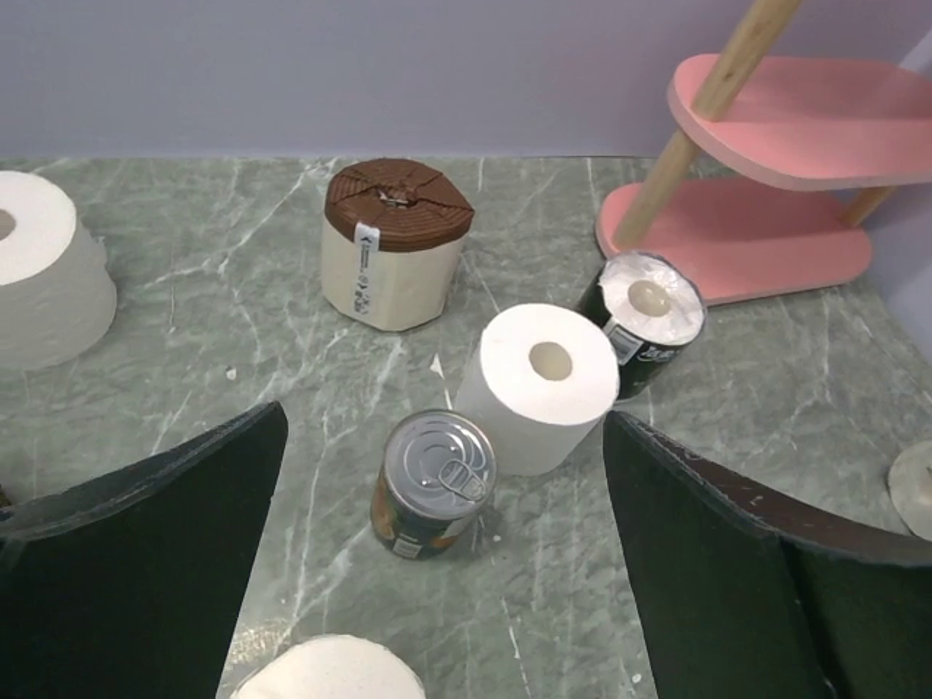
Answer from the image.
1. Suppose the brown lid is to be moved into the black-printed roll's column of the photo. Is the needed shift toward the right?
yes
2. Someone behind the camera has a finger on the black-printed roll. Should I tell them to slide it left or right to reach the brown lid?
left
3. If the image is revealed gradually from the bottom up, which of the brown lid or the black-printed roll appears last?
the brown lid
